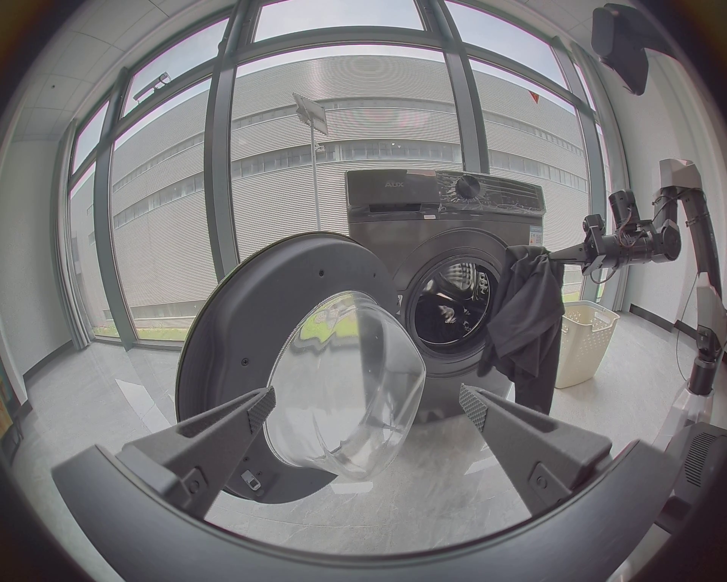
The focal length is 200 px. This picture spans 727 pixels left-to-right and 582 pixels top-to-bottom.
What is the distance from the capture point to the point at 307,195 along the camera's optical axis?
1015 mm

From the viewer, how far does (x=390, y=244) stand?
0.456 meters

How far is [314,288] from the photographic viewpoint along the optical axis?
229 millimetres

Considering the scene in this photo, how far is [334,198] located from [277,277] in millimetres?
972

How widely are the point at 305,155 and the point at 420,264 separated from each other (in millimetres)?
973

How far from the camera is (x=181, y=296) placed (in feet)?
3.546

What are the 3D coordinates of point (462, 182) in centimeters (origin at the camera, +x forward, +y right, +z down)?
(40.8, 24.1, -26.1)

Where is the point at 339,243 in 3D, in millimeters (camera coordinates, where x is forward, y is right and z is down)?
(259, -31, -64)

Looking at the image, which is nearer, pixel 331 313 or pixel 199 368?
pixel 199 368

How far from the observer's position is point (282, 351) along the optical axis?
0.196 metres

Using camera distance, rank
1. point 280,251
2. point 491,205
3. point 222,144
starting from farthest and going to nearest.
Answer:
point 222,144
point 491,205
point 280,251

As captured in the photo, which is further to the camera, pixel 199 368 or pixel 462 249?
pixel 462 249

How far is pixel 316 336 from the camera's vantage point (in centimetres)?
23.0

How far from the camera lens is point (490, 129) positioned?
878mm

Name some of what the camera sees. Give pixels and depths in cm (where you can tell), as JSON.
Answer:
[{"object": "garment", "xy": [527, 318]}, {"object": "basket", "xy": [582, 352]}, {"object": "door", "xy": [304, 357], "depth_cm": 21.5}]

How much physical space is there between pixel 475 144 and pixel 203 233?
1656 mm

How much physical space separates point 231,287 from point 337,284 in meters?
0.135

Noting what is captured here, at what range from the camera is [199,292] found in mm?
1077
